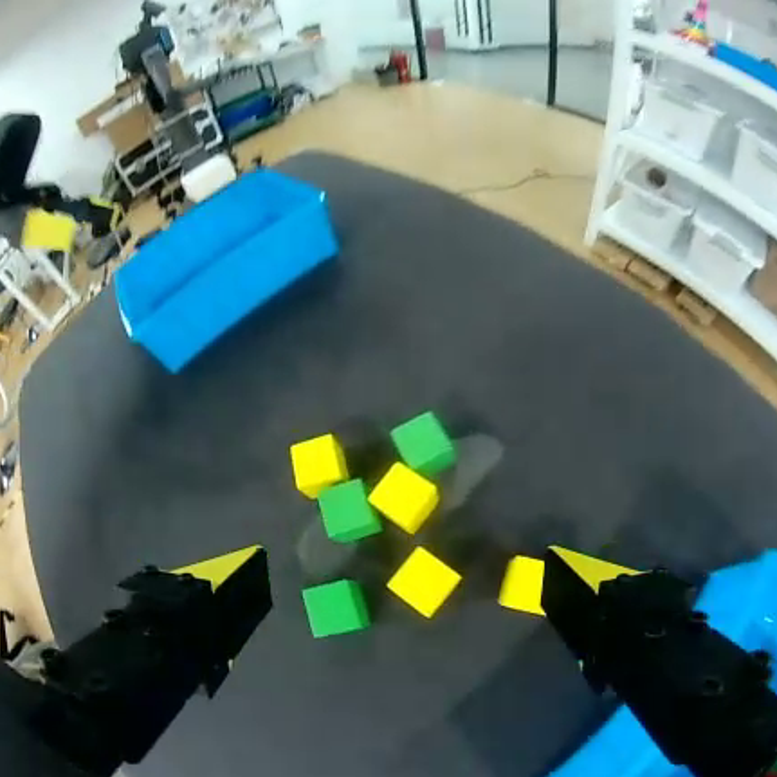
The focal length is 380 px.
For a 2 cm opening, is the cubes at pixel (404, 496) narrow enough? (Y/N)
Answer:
N.
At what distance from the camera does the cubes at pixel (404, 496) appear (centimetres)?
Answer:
22.2 cm.
